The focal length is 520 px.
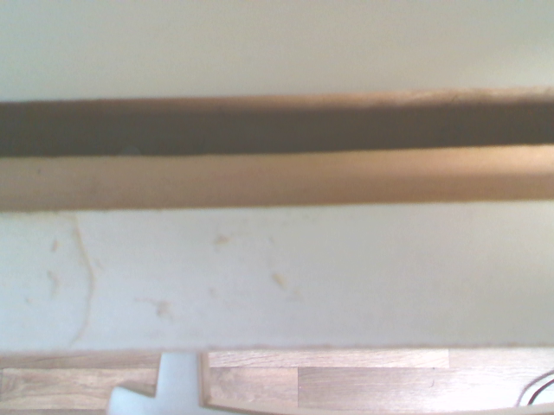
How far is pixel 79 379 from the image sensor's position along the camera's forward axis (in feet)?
2.901

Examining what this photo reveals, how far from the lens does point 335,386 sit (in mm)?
870

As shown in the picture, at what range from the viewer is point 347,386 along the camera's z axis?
0.869 m

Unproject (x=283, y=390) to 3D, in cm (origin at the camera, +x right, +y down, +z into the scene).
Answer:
(0.9, 31.0, 87.2)

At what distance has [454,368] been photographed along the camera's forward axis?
2.848 feet

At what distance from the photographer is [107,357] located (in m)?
0.890

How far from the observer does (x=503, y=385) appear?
862 mm

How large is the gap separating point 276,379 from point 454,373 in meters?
0.291

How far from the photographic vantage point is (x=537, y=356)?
0.867 metres

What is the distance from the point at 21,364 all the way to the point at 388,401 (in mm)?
614

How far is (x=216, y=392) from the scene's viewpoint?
873mm

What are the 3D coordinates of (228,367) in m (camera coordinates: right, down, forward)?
(-0.082, 0.275, 0.880)

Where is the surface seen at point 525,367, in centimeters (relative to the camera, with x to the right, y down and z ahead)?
(40.4, 26.8, 86.5)

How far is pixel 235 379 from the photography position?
87.6 centimetres

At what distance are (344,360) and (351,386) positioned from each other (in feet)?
0.134
